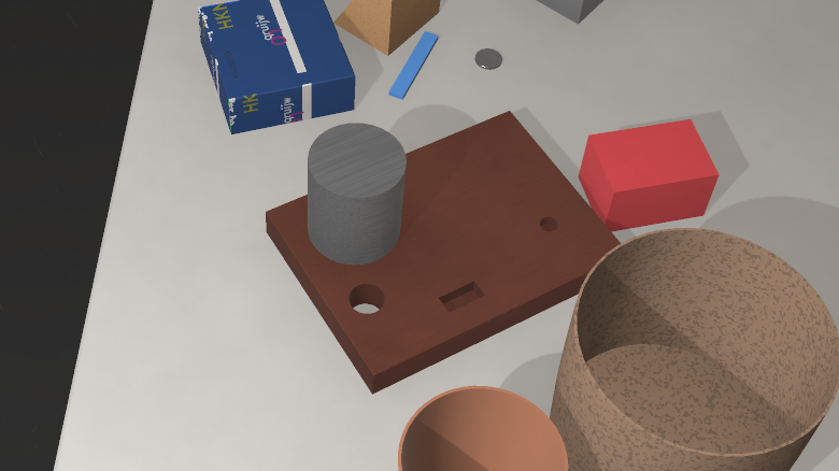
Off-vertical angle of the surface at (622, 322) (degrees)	2°
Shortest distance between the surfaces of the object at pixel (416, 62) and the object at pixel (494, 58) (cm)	2.9 centimeters
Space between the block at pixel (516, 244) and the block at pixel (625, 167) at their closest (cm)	0.6 centimeters
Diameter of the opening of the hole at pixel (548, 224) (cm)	1.1 centimeters
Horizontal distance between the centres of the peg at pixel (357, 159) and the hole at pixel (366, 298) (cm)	5.0 centimeters
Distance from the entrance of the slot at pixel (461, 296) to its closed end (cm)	0.9 centimeters
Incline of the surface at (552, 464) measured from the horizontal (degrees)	82°
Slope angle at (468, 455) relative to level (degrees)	78°
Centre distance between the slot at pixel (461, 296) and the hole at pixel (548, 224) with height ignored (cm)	7.5 centimeters
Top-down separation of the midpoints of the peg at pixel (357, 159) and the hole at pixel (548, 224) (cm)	11.4 centimeters
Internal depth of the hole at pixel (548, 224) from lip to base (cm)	0.7 centimeters
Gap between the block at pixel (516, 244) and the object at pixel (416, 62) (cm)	5.4 centimeters
